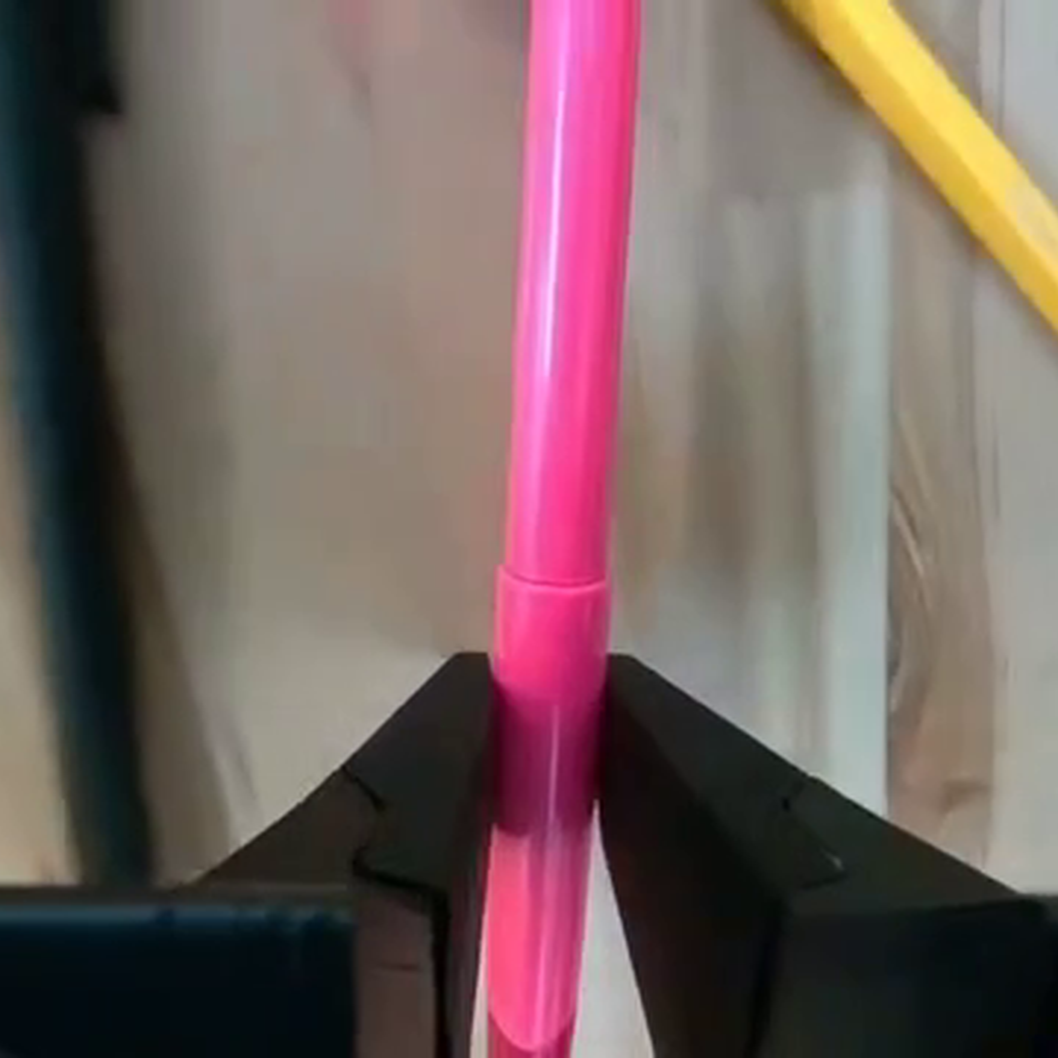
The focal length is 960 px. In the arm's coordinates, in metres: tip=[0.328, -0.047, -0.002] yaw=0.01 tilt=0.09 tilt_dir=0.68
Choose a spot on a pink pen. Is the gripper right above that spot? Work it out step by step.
Pink pen: at (539, 559)
Spot straight below the gripper: (559, 702)
Offset right in the image ≈ -0.004 m
Offset up in the image ≈ 0.022 m
Image right, in the arm's axes = (cos(yaw), sin(yaw)) = (cos(0.01), sin(0.01)) = (1.000, 0.010)
Image up, in the arm's axes = (-sin(yaw), cos(yaw)) = (-0.010, 1.000)
Move = offset right × image right + offset up × image up = -0.004 × (1.000, 0.010) + 0.022 × (-0.010, 1.000) = (-0.004, 0.022) m
Target = tip + move = (0.328, -0.047) + (-0.004, 0.022) = (0.324, -0.025) m
Distance to move = √((-0.004)² + 0.022²) = 0.022 m
Lined up (within 0.02 m)? 0.022 ≥ 0.02, so no
